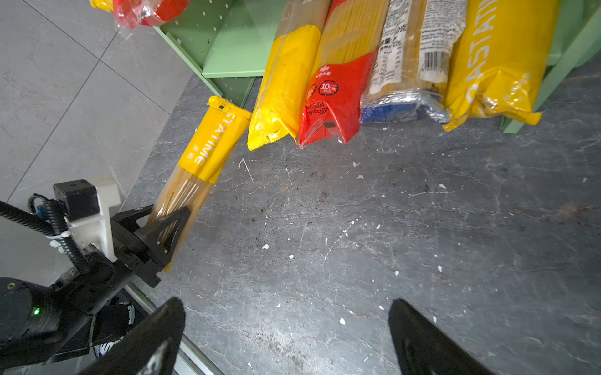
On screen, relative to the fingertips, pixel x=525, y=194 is higher.
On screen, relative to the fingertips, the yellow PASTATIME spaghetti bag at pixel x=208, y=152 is higher.
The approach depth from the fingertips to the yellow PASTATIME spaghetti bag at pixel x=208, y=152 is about 9.9 inches.
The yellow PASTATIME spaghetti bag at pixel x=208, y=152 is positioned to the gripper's left.
